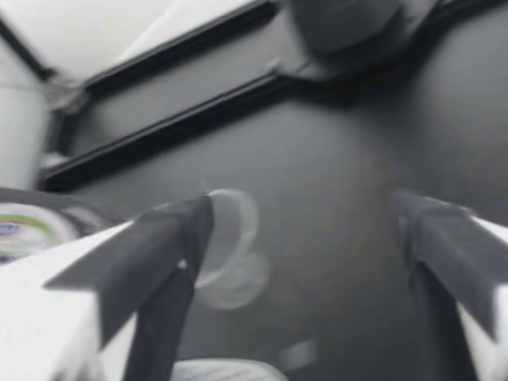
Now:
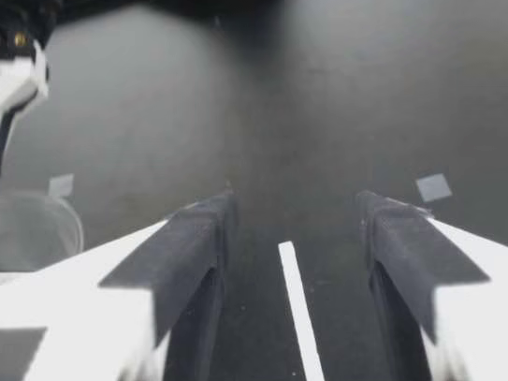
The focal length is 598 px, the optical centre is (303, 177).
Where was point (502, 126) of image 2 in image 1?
out of view
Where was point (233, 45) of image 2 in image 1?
[376, 131]
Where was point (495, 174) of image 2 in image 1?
out of view
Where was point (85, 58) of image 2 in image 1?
[249, 156]
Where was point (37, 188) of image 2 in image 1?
[224, 279]
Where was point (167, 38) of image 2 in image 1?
[317, 131]
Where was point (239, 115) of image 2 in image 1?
[390, 199]
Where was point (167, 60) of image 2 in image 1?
[319, 151]
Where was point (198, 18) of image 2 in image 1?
[341, 108]
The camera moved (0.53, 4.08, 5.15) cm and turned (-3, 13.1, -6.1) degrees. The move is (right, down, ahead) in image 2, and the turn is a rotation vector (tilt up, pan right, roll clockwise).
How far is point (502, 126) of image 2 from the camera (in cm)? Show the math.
Same point in image 1: out of view, so can't triangulate
Depth by eye ≈ 40.7 cm
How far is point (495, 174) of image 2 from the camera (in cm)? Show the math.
Same point in image 1: out of view, so can't triangulate
Depth by eye ≈ 38.7 cm
